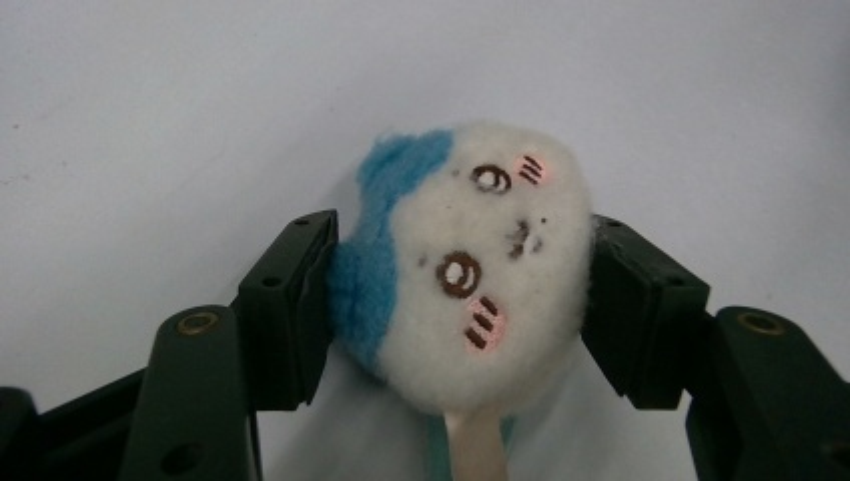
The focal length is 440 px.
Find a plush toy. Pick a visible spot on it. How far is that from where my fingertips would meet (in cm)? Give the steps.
Where the fingertips would meet: pixel (463, 248), depth ≈ 11.2 cm
Plush toy: pixel (466, 265), depth ≈ 7.9 cm
Forward = object depth - fingertip depth = 7.9 - 11.2 = -3.3 cm
Right of the fingertips ≈ -0.2 cm
Down from the fingertips ≈ 0.3 cm
Straight-line distance = √(forward² + right² + down²) = √((-3.3)² + (-0.2)² + 0.3²) = 3.3 cm
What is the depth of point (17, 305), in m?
0.10
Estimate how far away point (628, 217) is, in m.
0.13
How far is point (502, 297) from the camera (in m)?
0.08
